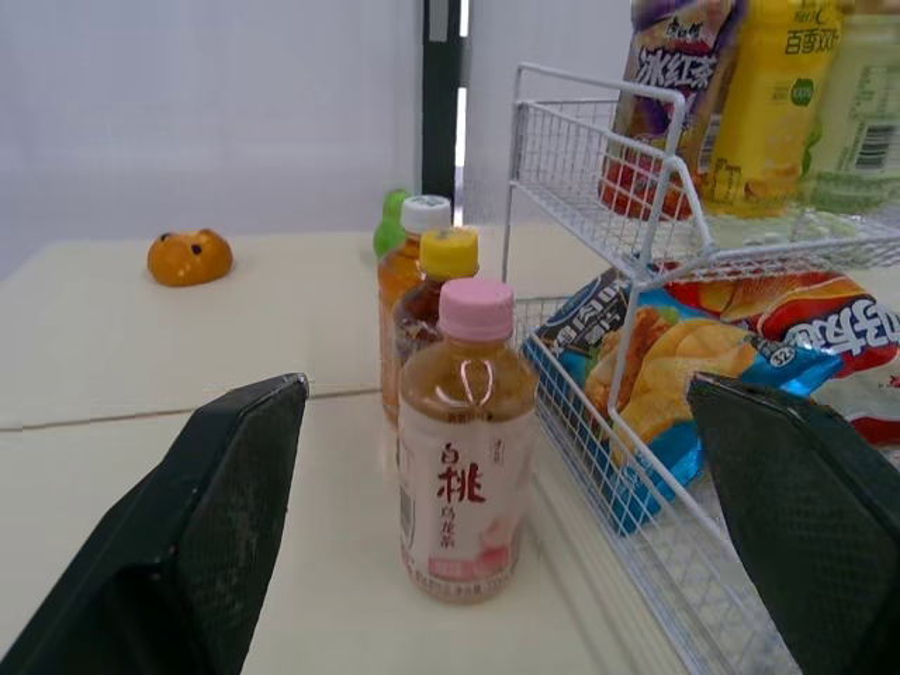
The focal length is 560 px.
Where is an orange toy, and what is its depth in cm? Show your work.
Position in the image: (189, 259)
Opposite edges: (187, 232), (192, 284)
Size in the image = √((192 - 187)² + (284 - 232)²) = 52 px
Real size ≈ 5.5 cm
Distance = focal length × real size / size in the image = 560 × 5.5 / 52 = 59.2 cm
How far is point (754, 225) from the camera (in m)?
0.328
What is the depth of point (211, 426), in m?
0.074
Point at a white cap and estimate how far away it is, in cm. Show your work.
Position in the image: (426, 211)
Opposite edges: (401, 215), (450, 215)
Size in the image = 450 - 401 = 49 px
Real size ≈ 2.9 cm
Distance = focal length × real size / size in the image = 560 × 2.9 / 49 = 33.1 cm
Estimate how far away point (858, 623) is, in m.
0.062
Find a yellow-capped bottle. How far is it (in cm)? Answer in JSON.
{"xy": [792, 35], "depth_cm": 28.0}
